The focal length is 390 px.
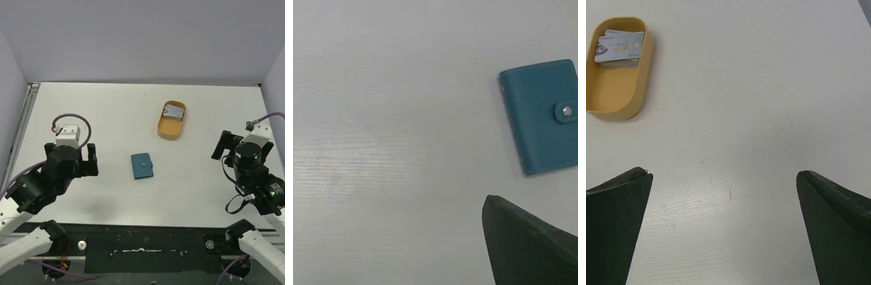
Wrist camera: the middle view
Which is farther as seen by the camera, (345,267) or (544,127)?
(544,127)

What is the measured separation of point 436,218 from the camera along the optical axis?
368mm

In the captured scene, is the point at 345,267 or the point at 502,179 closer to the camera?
the point at 345,267

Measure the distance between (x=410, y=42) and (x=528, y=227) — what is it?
318 mm

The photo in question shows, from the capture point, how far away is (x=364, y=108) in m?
0.374

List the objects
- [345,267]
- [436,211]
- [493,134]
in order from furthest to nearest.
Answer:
[493,134]
[436,211]
[345,267]

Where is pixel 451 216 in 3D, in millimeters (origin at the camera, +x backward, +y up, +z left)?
(-371, -70, -14)

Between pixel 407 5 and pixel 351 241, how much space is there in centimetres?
24.2

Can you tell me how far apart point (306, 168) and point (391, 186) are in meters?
0.081

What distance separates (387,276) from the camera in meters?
0.348

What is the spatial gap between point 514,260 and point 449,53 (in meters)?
0.313

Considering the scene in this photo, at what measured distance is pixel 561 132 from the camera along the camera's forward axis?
390 mm

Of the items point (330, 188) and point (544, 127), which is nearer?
point (330, 188)

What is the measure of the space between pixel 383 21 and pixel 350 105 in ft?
0.308

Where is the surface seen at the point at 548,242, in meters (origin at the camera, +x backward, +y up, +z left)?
(-0.097, -0.024, -0.027)

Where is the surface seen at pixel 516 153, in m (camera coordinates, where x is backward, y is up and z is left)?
(-0.397, -0.011, -0.078)

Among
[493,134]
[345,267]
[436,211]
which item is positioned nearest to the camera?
[345,267]

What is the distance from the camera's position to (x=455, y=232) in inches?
14.53

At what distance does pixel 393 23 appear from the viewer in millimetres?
397

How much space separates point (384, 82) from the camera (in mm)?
383

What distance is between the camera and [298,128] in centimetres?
35.7

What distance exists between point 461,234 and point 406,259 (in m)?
0.058

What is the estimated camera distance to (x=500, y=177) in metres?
0.388
